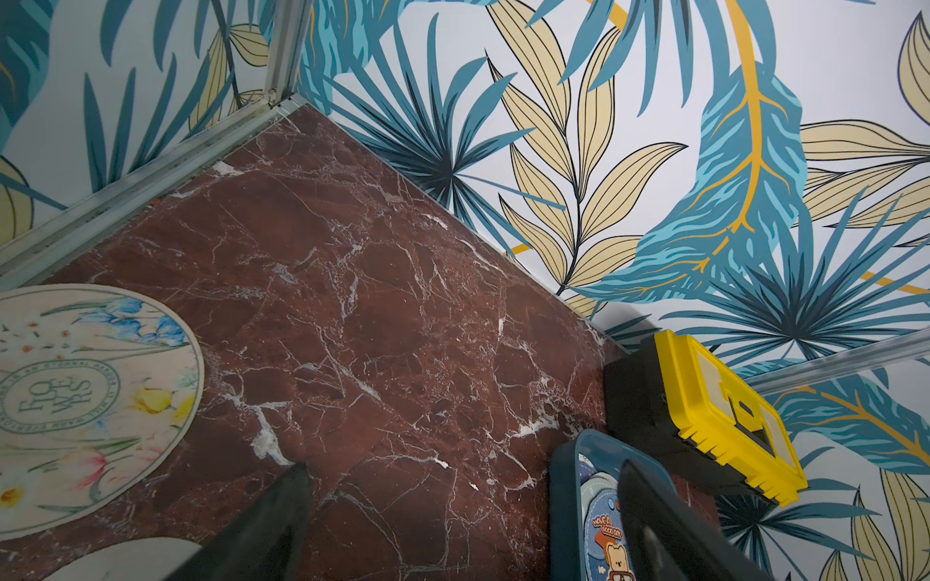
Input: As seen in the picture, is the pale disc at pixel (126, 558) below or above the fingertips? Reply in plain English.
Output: The pale disc at pixel (126, 558) appears below the fingertips in the picture.
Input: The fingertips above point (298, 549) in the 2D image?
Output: Yes.
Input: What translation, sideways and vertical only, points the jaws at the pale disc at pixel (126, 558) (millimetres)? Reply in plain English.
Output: The in-plane displacement between the gripper axis and the pale disc at pixel (126, 558) amounts to 246 millimeters to the left and 183 millimeters down.
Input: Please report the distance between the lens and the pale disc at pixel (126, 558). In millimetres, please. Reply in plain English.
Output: Relative to the camera, the pale disc at pixel (126, 558) sits at a depth of 237 millimeters.
